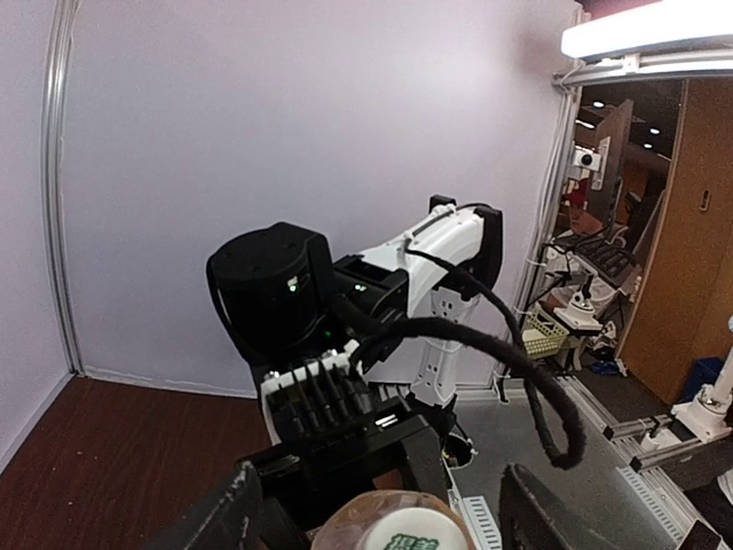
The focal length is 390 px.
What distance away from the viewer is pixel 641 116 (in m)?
2.920

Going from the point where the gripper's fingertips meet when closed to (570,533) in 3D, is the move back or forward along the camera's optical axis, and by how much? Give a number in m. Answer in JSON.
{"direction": "back", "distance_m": 0.037}

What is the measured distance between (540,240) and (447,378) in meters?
0.393

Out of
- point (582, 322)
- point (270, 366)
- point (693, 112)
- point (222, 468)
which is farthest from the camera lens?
point (693, 112)

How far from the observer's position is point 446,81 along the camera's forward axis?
0.643 metres

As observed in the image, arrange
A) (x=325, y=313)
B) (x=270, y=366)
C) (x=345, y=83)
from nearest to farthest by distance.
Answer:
1. (x=270, y=366)
2. (x=325, y=313)
3. (x=345, y=83)

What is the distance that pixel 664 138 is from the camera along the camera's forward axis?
8.992ft

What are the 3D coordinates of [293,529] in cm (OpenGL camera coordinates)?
(-3.8, -11.2, -15.1)

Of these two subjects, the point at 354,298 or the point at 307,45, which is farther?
the point at 307,45

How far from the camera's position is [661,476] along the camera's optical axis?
61.0 cm

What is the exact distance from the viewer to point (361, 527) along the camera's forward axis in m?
0.088

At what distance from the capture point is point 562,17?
24.07 inches

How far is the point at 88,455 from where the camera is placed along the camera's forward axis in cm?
49.0

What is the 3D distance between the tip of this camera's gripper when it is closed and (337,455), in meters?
0.092

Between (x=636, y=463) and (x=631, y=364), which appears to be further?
(x=631, y=364)

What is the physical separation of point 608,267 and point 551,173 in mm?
234

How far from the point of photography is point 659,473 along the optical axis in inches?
24.31

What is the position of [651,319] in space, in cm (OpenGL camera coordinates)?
(209.7, -24.5, -243.3)

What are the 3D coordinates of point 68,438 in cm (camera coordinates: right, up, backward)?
(-55.8, -27.4, -50.7)

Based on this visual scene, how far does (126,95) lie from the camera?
0.559 m

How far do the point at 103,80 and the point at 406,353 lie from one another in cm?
86.1

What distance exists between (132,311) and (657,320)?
122.59 inches

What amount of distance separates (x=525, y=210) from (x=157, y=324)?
0.809m

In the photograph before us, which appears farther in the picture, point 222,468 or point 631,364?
point 631,364

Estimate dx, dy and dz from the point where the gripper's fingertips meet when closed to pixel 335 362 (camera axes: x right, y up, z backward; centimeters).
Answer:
(-1.6, 2.6, -4.3)

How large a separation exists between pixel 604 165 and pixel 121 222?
0.960 meters

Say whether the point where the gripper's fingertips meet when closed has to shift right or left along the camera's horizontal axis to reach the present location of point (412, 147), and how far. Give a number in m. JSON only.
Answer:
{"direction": "right", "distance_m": 0.066}
